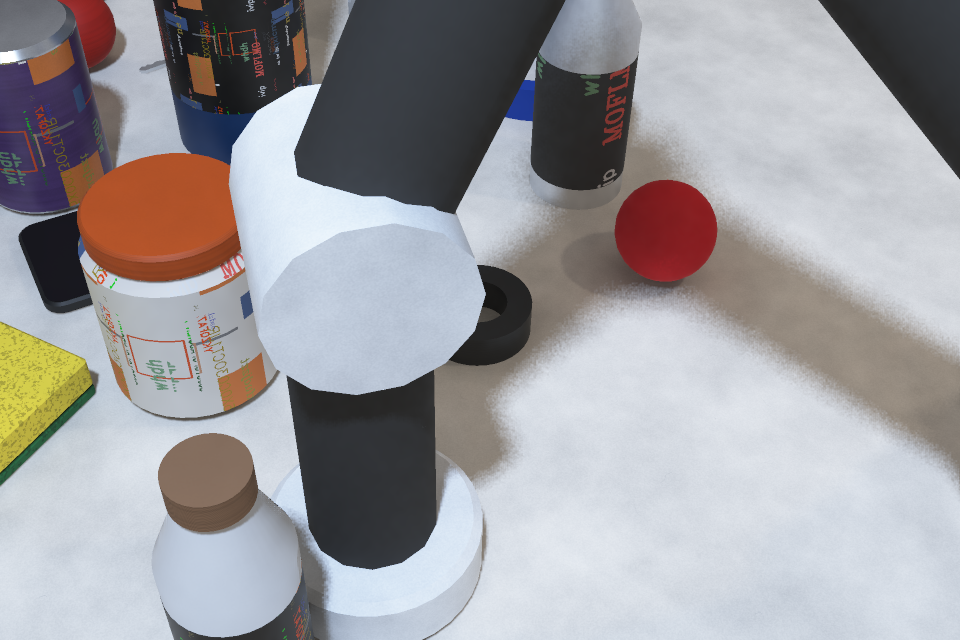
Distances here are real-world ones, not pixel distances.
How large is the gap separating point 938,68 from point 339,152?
0.168 m

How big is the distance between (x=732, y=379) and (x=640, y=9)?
0.382 m

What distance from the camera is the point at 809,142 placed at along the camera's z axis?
0.754 metres

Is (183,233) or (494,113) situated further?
(183,233)

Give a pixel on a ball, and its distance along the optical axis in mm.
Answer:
(665, 230), 615 mm

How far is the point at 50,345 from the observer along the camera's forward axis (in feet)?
1.887

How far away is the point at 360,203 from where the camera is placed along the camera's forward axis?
1.118 feet

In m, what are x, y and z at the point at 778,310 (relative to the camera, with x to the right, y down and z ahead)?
(0.166, -0.005, 0.639)

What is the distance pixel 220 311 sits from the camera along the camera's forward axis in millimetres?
529

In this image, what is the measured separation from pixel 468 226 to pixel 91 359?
0.227 metres

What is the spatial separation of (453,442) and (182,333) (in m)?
0.141

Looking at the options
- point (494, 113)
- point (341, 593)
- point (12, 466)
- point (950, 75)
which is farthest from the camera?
point (12, 466)

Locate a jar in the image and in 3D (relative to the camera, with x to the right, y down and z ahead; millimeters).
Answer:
(172, 285), at (-137, -15, 512)

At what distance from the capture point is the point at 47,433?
1.842 ft

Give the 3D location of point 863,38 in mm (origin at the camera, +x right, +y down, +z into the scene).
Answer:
(105, -77, 315)

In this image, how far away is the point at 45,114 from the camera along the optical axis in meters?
0.641

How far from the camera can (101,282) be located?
517mm

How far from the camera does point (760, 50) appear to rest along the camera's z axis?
0.834 m

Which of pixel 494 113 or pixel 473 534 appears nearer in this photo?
pixel 494 113
